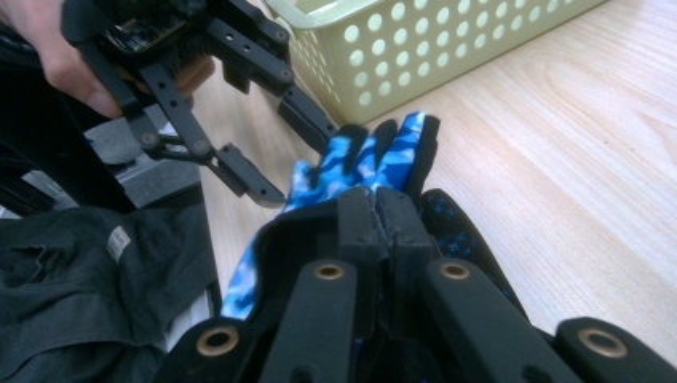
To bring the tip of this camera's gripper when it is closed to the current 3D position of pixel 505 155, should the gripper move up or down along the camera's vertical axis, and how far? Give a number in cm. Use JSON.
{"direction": "up", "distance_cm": 2.8}

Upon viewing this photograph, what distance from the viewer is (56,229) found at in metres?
0.35

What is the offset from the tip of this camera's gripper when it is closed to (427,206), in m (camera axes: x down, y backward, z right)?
(0.002, -0.073, 0.039)

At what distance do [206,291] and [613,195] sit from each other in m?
0.30

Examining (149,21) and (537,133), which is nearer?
(149,21)

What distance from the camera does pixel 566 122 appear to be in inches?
8.21

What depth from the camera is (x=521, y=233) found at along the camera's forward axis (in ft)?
0.57

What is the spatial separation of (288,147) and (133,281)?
7.68 inches

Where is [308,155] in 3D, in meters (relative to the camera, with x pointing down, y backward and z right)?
(-0.025, -0.245, -0.020)

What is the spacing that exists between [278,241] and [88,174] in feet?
1.64

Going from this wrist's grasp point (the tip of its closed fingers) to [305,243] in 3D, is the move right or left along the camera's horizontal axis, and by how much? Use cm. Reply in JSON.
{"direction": "left", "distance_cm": 1.7}

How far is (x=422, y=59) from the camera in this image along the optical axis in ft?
0.74

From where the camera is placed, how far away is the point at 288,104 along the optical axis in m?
0.18

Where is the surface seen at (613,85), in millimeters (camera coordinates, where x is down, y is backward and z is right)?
(-67, -216, 173)

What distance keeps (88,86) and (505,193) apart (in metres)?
0.21

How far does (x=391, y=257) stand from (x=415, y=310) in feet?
0.04

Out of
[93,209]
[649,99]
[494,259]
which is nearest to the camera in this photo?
[494,259]

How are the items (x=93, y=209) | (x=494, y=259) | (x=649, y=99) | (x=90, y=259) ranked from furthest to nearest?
(x=93, y=209) → (x=90, y=259) → (x=649, y=99) → (x=494, y=259)

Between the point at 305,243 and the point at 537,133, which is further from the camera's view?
the point at 537,133

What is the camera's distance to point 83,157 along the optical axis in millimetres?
458

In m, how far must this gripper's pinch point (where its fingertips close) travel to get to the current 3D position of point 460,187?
0.11

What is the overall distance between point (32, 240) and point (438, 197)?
0.38 meters

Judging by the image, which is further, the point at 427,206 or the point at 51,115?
the point at 51,115

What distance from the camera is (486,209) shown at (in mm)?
187

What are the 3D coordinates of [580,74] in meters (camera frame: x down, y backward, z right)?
(-0.078, -0.228, 0.161)

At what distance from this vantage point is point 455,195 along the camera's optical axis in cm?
19.7

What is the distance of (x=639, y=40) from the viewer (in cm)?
23.2
